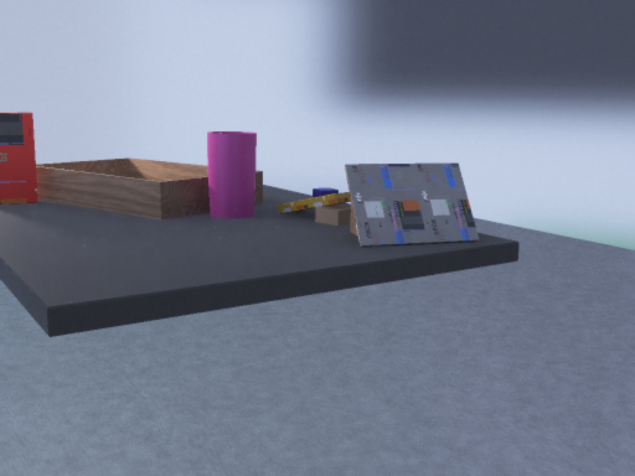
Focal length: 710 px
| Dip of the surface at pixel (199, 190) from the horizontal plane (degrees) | 90 deg |
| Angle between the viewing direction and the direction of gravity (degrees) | 79 deg |
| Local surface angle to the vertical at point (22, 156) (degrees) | 0 deg |
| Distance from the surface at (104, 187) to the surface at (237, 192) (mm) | 243 millimetres |
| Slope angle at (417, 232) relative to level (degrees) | 55 deg |
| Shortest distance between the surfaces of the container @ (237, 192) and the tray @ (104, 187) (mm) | 11 millimetres |
